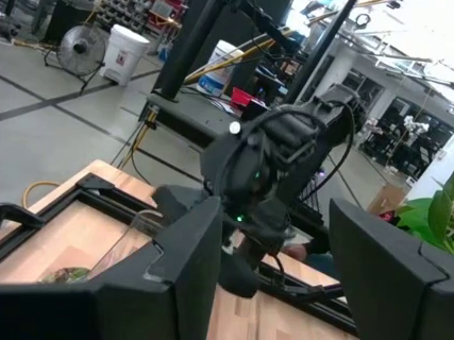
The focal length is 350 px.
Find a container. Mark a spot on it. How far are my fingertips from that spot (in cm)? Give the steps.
Where the fingertips would meet: at (276, 212), depth ≈ 11.0 cm
Container: at (127, 48), depth ≈ 361.7 cm
Forward = object depth − fingertip depth = 361.7 − 11.0 = 350.7 cm
Right of the fingertips ≈ -124.5 cm
Down from the fingertips ≈ -111.3 cm
Total distance = √(forward² + right² + down²) = √(350.7² + (-124.5)² + (-111.3)²) = 388.4 cm
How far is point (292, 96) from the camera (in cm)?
108.0
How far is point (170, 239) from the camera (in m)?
0.076
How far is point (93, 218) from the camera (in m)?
0.648
